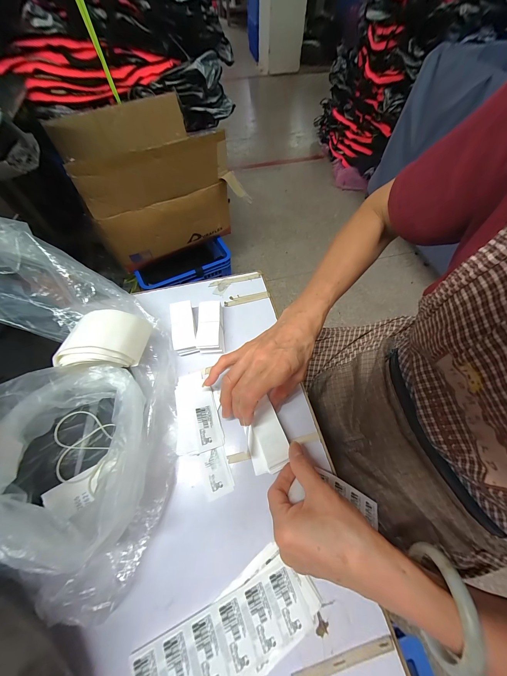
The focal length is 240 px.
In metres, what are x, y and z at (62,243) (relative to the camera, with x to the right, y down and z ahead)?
(-1.027, -0.509, 1.276)

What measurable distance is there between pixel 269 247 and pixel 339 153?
1027mm

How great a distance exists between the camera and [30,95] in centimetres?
89.9

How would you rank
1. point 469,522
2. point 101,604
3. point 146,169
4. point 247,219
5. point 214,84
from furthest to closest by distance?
point 247,219, point 214,84, point 146,169, point 469,522, point 101,604

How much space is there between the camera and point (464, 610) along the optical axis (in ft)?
0.519

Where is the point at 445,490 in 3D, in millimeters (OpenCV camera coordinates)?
(213, 169, 263)

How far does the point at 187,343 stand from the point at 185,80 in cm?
123.8

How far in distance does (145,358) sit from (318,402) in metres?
0.263

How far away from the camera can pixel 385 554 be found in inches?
6.79

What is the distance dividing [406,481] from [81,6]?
1509 millimetres

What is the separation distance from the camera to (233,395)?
257 millimetres

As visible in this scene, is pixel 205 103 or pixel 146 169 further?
pixel 205 103

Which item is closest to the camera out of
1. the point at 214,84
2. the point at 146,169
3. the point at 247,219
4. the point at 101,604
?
the point at 101,604

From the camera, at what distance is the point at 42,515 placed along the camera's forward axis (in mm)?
178

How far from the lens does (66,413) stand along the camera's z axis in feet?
0.854

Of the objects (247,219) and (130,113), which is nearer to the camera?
(130,113)

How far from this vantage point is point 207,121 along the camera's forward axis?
111.6cm

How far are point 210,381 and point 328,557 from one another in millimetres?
189

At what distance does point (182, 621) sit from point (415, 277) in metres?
1.641

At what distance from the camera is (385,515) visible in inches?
11.39

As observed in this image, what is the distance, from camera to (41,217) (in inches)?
45.47

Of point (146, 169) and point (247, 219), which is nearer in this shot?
point (146, 169)

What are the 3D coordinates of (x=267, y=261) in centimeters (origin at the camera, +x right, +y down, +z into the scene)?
(8.5, -46.0, 142.6)
